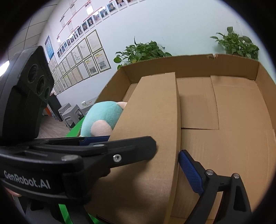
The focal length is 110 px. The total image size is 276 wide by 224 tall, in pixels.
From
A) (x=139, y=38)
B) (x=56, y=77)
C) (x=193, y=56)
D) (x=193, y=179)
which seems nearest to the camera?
(x=193, y=179)

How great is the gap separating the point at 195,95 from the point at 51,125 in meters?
4.194

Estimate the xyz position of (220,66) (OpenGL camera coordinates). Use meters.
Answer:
(0.259, 0.164, -0.234)

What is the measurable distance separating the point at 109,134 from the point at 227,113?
0.857ft

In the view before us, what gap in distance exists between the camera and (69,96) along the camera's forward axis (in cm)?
238.3

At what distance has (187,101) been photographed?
255 millimetres

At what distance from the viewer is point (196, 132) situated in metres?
0.196

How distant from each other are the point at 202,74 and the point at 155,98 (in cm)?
23.9

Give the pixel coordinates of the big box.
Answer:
(264, 82)

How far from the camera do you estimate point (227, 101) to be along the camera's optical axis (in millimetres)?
202

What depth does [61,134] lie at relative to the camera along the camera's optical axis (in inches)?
80.63

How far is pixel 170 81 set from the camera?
0.204 m

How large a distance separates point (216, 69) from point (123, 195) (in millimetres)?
390

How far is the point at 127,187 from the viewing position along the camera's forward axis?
87 mm

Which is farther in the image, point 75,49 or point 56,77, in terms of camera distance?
point 56,77

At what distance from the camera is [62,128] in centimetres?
229.2

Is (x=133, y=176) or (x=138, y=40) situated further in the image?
(x=138, y=40)

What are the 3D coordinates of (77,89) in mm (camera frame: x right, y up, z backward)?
(-1417, 656, -2088)
